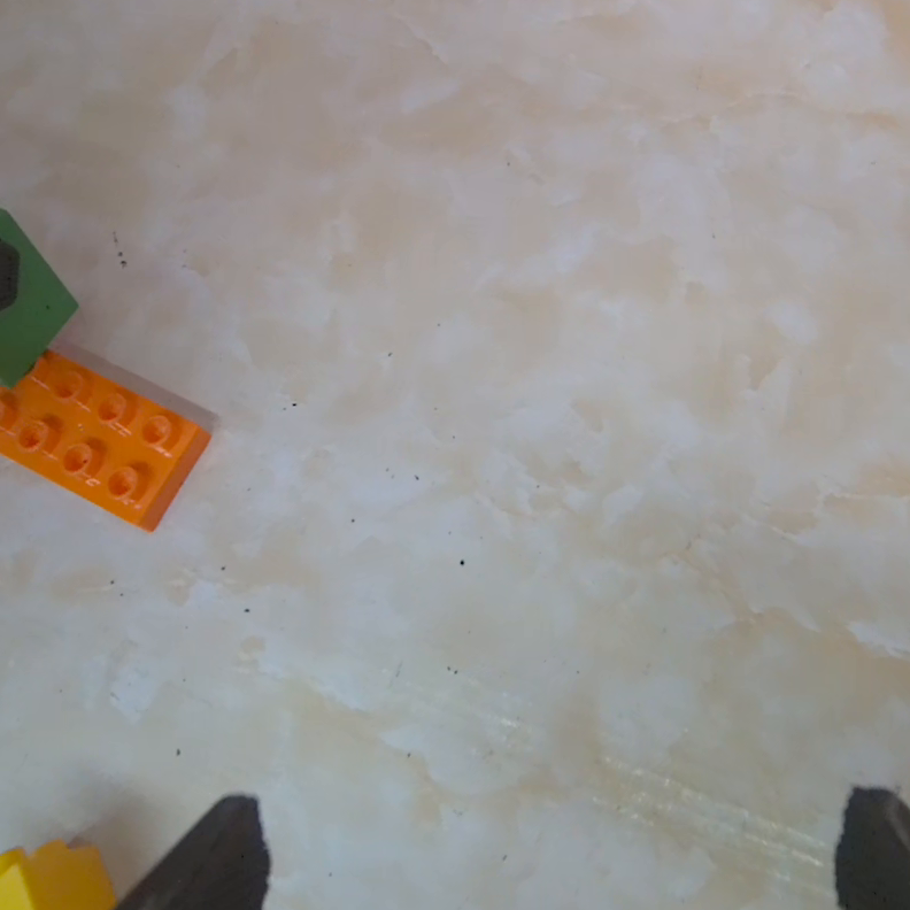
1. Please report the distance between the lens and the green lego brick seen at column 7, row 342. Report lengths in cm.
Roughly 22.1 centimeters
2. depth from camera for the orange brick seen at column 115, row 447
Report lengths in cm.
Roughly 22.9 centimeters
